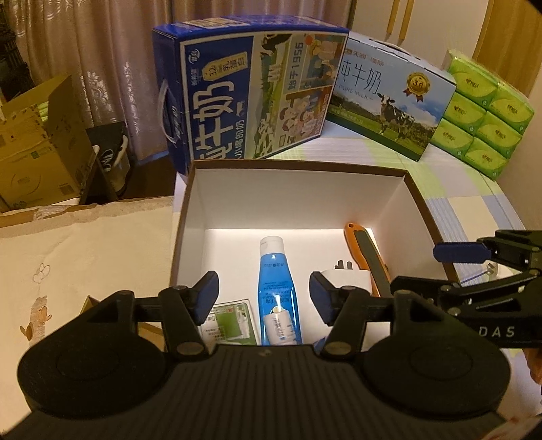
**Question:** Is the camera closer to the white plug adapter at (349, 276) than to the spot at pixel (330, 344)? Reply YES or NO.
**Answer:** NO.

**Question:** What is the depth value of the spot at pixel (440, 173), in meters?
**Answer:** Around 0.462 meters.

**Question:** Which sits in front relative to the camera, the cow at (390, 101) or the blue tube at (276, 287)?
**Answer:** The blue tube.

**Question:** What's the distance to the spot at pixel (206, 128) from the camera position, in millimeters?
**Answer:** Around 295 millimeters.

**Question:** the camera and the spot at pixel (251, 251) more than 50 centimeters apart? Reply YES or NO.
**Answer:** NO.

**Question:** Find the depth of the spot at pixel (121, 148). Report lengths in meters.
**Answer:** Around 1.171 meters.

